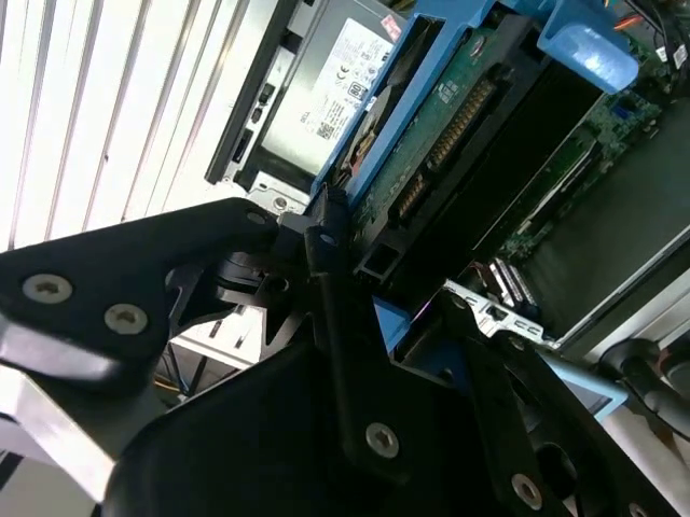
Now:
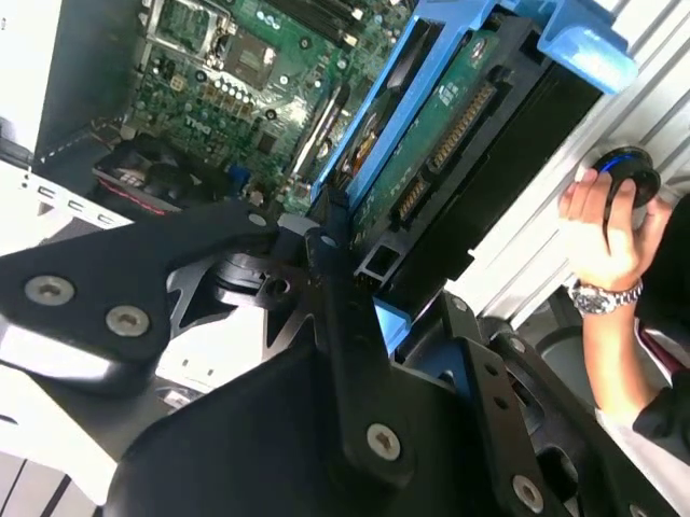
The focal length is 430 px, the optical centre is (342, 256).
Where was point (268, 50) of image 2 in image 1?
hidden
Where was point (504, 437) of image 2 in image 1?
on the gripper
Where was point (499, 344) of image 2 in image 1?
on the gripper
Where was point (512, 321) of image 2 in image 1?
[660, 343]
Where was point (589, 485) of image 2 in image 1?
on the gripper
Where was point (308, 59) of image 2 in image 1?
hidden
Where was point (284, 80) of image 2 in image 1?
hidden
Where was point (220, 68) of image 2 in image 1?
hidden
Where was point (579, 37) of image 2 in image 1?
moved
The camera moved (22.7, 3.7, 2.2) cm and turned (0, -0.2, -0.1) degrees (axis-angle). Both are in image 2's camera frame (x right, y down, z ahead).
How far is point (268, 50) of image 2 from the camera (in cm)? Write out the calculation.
Match in image 1: hidden, so can't triangulate
Depth: about 39.5 cm
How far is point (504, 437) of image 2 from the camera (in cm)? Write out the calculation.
Match in image 1: it moves with the camera, so can't triangulate
Depth: about 7.6 cm
